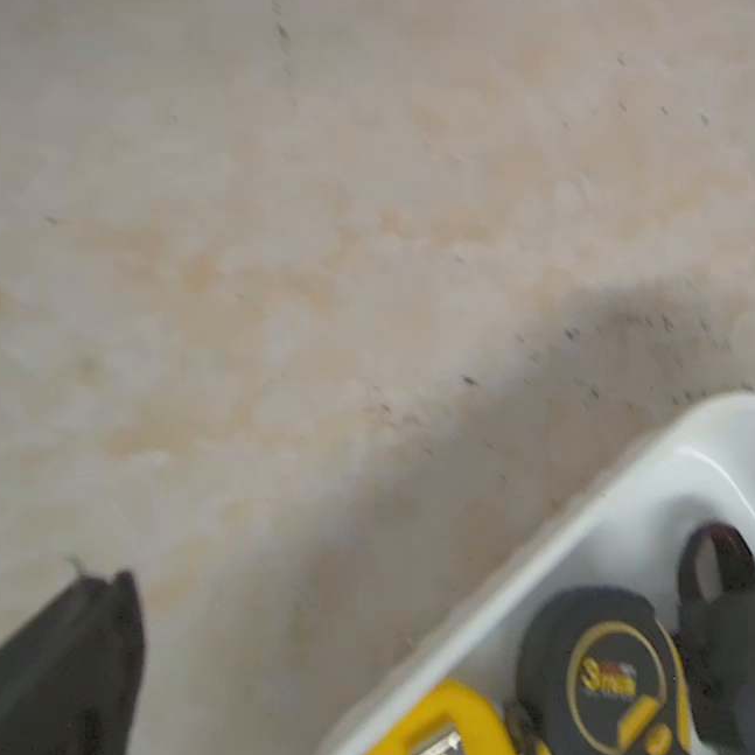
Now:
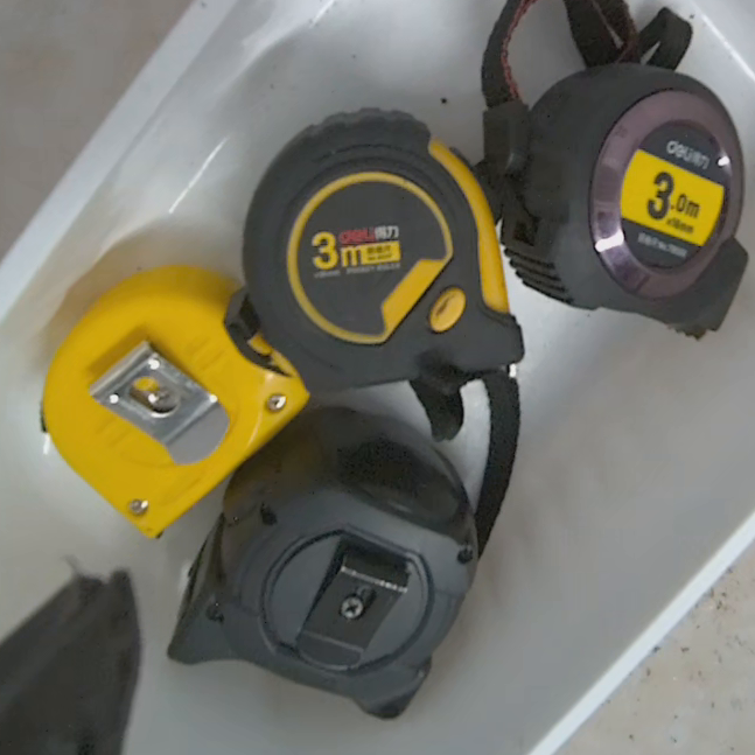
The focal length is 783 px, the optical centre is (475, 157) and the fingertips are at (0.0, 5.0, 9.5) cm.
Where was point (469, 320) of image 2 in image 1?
[672, 753]
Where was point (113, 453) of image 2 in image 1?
out of view
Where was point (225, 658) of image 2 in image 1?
out of view
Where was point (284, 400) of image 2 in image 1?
out of view
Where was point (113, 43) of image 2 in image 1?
[451, 507]
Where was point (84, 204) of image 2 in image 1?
[482, 625]
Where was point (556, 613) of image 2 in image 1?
out of view
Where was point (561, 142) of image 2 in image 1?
[734, 633]
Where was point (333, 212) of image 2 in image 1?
[599, 648]
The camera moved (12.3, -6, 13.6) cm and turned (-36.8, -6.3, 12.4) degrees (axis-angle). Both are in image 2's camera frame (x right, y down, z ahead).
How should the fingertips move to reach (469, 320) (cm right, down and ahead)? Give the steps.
Match in image 1: (672, 753)
Lens distortion: small
Corrected for the turn = (672, 753) rotated by (36.8, 6.3, -12.4) degrees = (774, 122)
Parallax in x = 774 - 469 = 305 px
Pixels from centre = 774 - 475 = 299 px
Depth = (focal length * move right - pixels from centre * move ahead) / parallax = (783 * 12.3 - 299 * 13.6) / 305 = (9630.9 - 4066.4) / 305 = 5564.5 / 305 = 18.2 cm
Right of the camera ~ -0.1 cm
Down from the camera ~ 3.5 cm
Offset = (right, down, depth) - fingertips = (-0.1, 3.5, 18.2) - (0.0, 5.0, 9.5) = (-0.1, -1.5, 8.7) cm
Is that point where the fingertips would close? no
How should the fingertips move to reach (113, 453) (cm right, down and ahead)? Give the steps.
Match in image 1: out of view, so can't triangulate
Depth ~ 19.6 cm
Right of the camera ~ -9.1 cm
Down from the camera ~ 6.9 cm
Offset = (right, down, depth) - fingertips = (-9.1, 6.9, 19.6) - (0.0, 5.0, 9.5) = (-9.1, 1.9, 10.1) cm
Is that point where the fingertips would close? no
